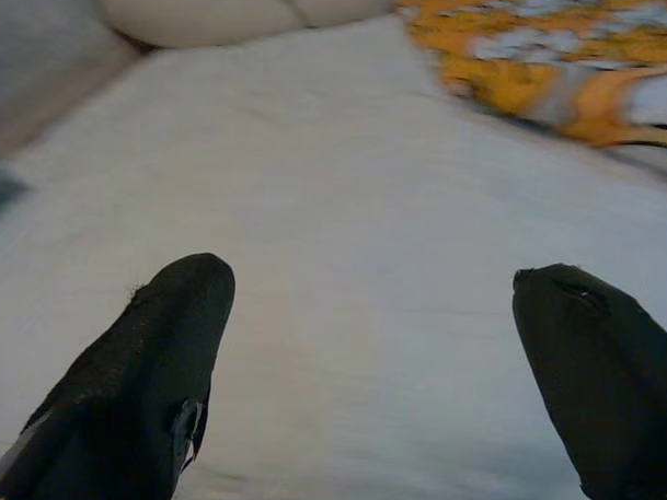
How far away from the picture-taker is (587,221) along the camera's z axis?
1.415 ft

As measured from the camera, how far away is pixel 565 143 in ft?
1.793

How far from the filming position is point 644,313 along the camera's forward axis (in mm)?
71

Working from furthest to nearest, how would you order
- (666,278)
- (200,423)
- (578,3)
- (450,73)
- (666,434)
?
(578,3) > (450,73) > (666,278) > (200,423) > (666,434)

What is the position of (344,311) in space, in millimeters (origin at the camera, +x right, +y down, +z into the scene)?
(9, 53, 384)

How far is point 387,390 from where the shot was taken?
329 mm

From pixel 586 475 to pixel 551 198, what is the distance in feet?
1.452

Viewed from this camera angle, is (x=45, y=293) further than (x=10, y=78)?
No

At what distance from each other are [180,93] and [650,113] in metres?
0.801

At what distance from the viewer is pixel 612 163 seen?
500 mm

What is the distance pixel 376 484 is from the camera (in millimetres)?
301

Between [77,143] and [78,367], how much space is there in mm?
858

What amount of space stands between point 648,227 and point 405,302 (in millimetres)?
243

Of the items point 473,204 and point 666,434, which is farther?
point 473,204

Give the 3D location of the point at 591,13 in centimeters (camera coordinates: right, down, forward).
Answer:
(53.1, -48.6, 91.2)

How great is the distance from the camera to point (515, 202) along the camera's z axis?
18.56 inches

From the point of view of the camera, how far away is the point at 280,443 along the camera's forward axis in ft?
1.047

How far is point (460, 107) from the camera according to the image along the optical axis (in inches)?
26.38

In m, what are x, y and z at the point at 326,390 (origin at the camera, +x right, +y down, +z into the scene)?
(-0.005, 0.105, 0.335)

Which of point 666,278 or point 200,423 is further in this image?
point 666,278

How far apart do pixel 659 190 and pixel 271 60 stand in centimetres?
80.4

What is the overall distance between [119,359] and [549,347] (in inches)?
2.97

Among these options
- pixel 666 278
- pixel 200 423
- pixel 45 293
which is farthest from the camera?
pixel 45 293
